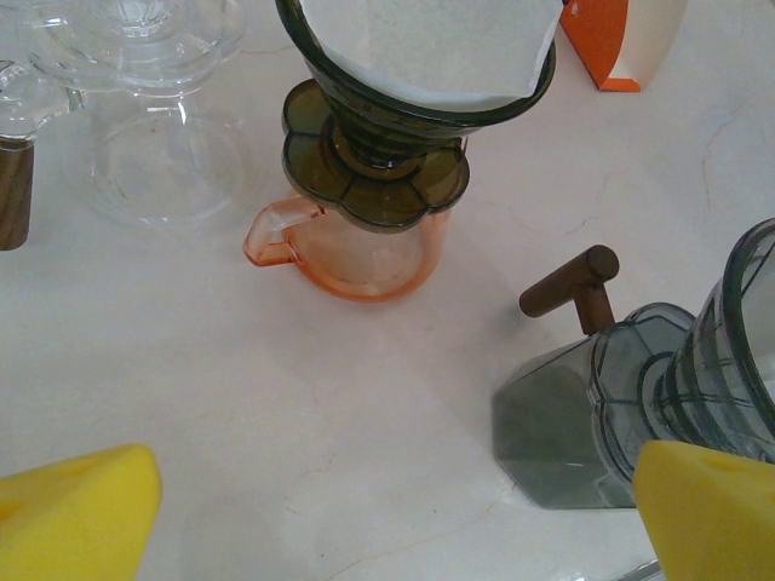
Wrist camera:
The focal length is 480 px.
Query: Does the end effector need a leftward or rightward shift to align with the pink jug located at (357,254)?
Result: Left
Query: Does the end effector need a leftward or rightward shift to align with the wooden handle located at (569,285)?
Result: Right
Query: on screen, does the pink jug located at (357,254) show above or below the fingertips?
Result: Above
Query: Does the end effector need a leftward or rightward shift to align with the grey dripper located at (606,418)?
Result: Right
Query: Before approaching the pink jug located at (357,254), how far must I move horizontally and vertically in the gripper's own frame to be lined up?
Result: 2.3 cm to the left, then 4.1 cm down
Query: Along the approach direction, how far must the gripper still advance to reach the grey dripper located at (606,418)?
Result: 8.6 cm
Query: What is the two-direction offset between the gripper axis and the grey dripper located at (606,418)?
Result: 8.9 cm to the right, then 6.2 cm down
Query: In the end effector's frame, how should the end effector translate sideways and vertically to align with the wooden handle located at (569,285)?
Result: 9.4 cm to the right, then 3.6 cm down
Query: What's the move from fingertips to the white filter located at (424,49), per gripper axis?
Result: 0.9 cm to the right, then 7.6 cm up, then 9.6 cm forward
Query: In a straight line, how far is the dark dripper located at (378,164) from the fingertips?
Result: 16.0 cm
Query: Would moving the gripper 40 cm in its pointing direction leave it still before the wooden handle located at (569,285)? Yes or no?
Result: No
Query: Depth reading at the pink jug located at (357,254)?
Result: 30.7 cm
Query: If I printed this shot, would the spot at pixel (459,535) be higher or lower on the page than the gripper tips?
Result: Lower
